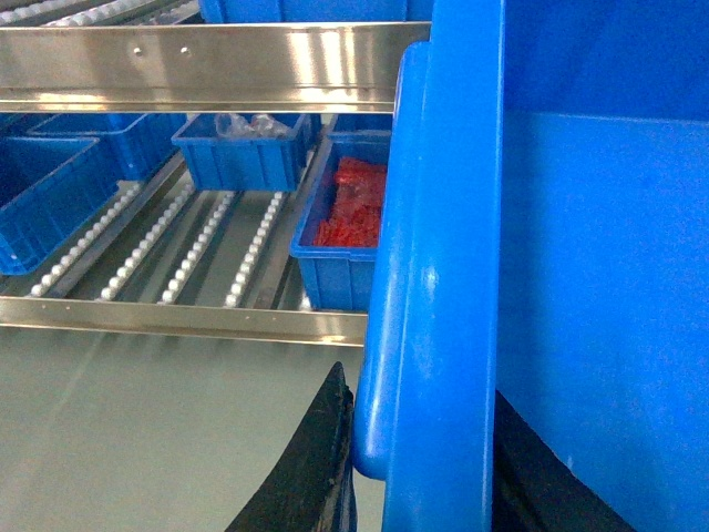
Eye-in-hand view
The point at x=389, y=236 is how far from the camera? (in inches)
3.2
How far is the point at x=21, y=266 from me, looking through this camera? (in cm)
101.7
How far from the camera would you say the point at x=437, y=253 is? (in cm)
7.5
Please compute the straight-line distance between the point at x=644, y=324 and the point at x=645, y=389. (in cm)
3.6
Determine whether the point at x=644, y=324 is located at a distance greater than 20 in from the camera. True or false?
False
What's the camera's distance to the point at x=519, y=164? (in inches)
9.6
